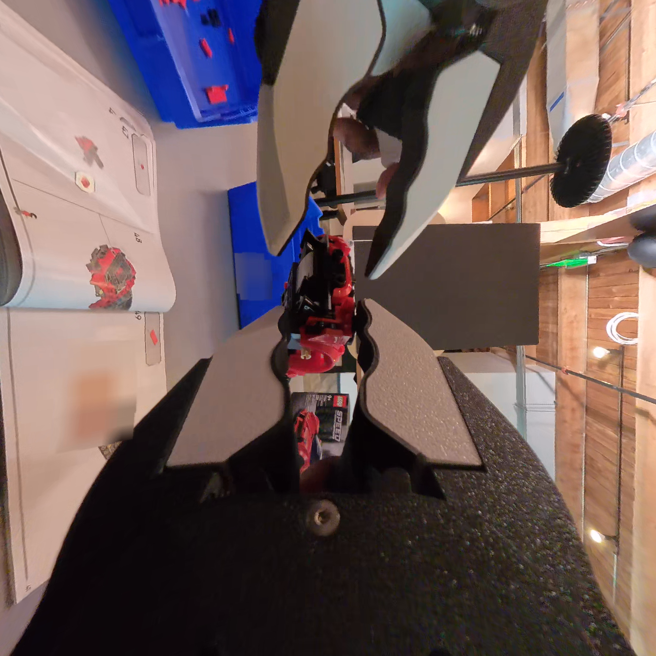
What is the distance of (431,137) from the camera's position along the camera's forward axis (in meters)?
0.108

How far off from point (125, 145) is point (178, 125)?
6.5cm

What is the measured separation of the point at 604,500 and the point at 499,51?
16.890 ft

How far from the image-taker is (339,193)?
1.754 metres

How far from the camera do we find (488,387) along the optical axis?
450.9 cm

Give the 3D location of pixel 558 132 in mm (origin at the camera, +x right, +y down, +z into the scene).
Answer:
(2286, -1941, 2726)

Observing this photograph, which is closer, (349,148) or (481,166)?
(349,148)

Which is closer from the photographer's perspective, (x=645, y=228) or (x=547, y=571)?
(x=547, y=571)

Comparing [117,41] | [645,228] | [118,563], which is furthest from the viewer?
[645,228]

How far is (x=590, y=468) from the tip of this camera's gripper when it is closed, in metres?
5.224

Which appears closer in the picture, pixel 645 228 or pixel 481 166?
pixel 645 228

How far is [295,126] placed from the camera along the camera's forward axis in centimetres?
9.2

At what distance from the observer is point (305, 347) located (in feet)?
0.433

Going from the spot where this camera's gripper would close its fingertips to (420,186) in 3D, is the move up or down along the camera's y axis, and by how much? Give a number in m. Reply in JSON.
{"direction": "up", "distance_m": 0.050}

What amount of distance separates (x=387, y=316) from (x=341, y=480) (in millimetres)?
64

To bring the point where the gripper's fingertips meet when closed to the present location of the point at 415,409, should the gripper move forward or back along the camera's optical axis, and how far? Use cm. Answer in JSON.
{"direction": "back", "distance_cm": 6.9}

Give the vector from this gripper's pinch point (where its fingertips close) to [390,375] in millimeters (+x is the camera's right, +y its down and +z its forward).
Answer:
(20, 25, -58)

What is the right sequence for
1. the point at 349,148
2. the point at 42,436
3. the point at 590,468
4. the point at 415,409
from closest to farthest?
1. the point at 415,409
2. the point at 349,148
3. the point at 42,436
4. the point at 590,468

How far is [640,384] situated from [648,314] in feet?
2.109

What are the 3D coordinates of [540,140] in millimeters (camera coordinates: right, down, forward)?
(3150, -2789, 4089)

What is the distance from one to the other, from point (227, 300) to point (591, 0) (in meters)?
4.375

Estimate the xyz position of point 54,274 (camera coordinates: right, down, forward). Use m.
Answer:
(-0.174, -0.034, 0.175)

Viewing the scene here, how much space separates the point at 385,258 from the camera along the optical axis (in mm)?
131

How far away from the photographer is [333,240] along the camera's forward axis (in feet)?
0.459

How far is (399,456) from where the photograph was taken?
6.5 centimetres

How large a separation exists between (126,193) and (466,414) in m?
0.318

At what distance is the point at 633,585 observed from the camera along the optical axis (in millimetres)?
2636
